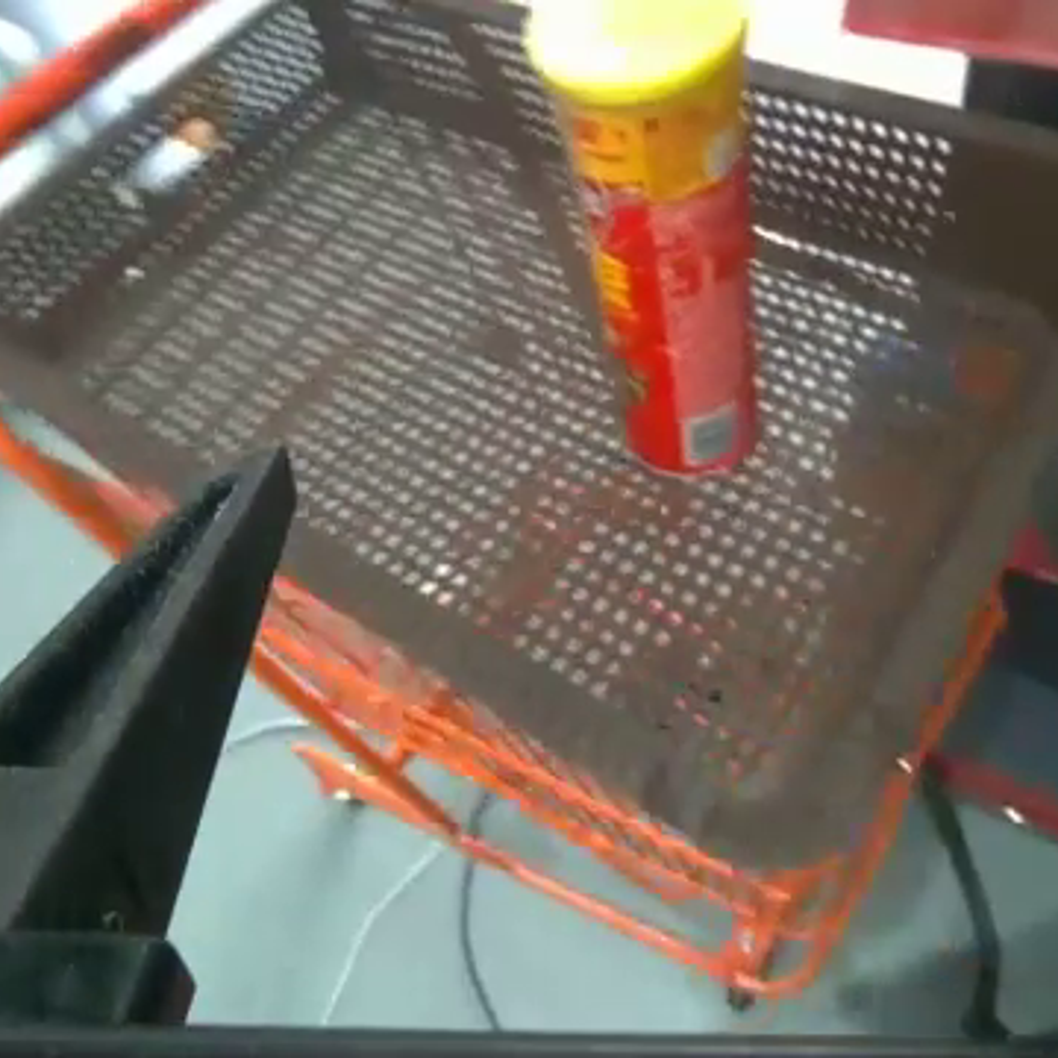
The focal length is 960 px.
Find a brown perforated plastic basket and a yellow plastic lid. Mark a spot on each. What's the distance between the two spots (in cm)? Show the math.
Brown perforated plastic basket: pixel (327, 304), depth ≈ 56.2 cm
Yellow plastic lid: pixel (621, 54), depth ≈ 30.1 cm
Gap in the image plane ≈ 16.3 cm
Depth gap = 56.2 - 30.1 = 26.1 cm
Distance = √(gap in the image plane² + depth gap²) = √(16.3² + 26.1²) = 30.8 cm
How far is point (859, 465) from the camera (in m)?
0.461
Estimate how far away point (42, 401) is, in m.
0.471
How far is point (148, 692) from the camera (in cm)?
8.5
